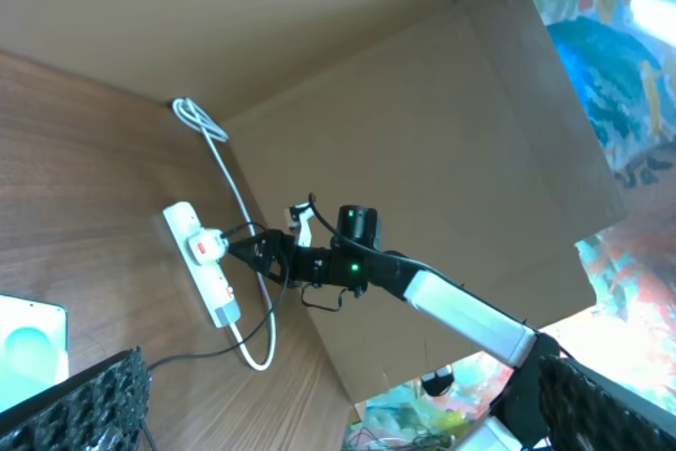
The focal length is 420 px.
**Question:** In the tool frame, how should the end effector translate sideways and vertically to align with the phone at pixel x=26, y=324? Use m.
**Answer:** left by 0.278 m, down by 0.160 m

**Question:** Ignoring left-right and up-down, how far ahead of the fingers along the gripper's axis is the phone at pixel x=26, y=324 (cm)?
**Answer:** 21.1 cm

